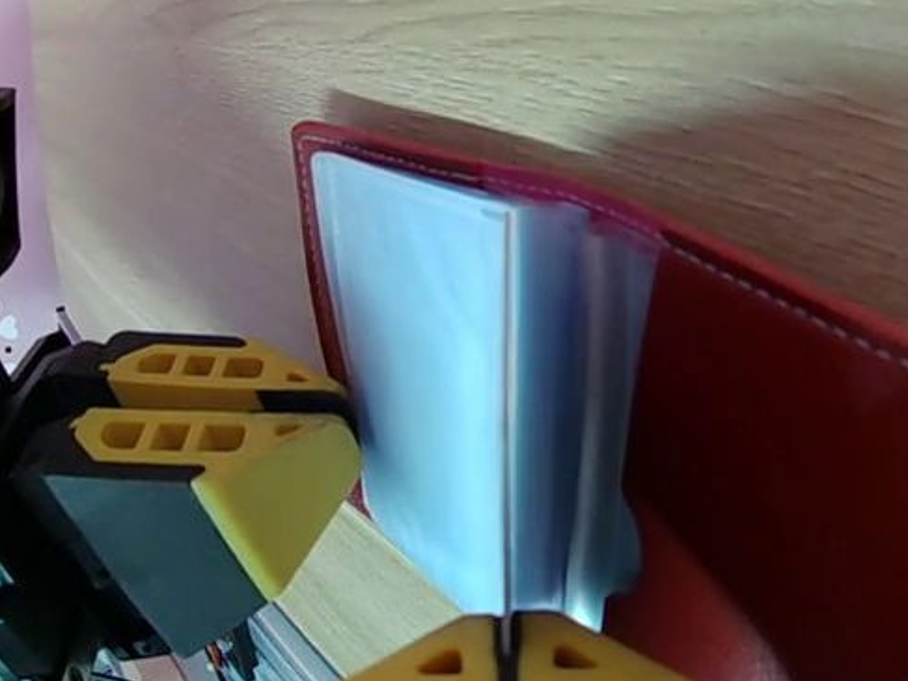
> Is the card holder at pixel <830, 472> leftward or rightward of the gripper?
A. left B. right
B. right
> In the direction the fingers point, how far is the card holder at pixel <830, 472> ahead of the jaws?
0.5 cm
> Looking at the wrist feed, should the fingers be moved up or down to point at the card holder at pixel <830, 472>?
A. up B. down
A. up
